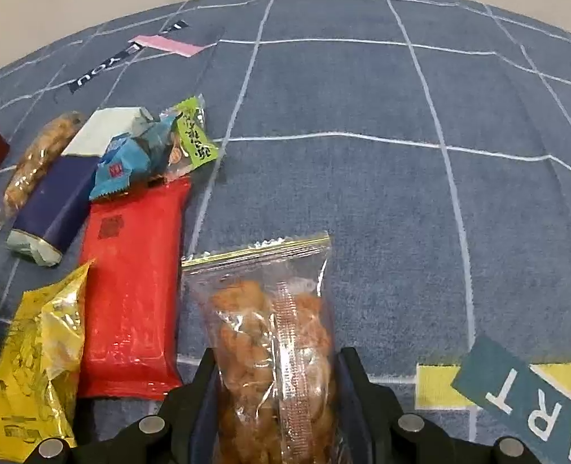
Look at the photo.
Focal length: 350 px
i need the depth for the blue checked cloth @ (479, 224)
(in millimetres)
about 149 mm
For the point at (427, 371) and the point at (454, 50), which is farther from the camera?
the point at (454, 50)
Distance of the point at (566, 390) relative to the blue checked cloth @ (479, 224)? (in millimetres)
about 88 mm
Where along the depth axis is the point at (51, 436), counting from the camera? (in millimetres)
about 94 mm
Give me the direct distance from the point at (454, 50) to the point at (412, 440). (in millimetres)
about 289 mm
